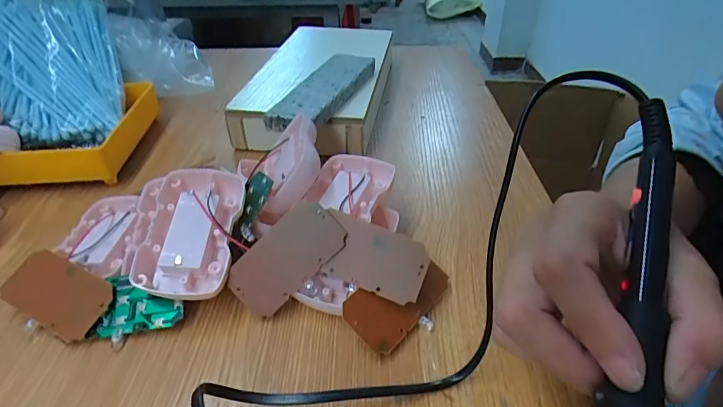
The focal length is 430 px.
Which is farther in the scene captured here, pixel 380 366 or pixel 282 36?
pixel 282 36

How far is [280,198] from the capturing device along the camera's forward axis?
0.955 feet

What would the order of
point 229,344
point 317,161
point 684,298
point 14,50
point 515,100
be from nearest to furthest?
point 684,298 → point 229,344 → point 317,161 → point 14,50 → point 515,100

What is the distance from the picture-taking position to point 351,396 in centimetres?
21.0

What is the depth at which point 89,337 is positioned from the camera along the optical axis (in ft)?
0.82

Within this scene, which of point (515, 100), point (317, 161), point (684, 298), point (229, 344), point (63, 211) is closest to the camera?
point (684, 298)

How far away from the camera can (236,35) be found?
105.2cm

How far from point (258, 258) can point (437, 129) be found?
0.26 meters

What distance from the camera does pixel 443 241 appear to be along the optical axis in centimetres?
31.7

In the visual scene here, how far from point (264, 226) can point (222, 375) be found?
9.5 cm

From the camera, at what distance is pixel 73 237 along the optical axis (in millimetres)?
303

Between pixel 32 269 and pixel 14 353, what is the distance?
5.1 centimetres

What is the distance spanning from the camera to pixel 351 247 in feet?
0.84

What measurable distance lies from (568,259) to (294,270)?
0.517ft

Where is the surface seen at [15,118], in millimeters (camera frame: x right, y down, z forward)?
(-313, -77, 385)

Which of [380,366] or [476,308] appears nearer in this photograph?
[380,366]

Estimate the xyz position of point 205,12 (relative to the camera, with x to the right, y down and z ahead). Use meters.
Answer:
(-0.375, -0.457, 1.021)

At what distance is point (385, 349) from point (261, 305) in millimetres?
79

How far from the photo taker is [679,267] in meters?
0.16

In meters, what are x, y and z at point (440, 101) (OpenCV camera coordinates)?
(0.092, -0.118, 0.494)

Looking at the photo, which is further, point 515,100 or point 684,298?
point 515,100

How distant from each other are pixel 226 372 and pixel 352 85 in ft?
0.91

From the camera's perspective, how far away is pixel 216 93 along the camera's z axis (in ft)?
1.57
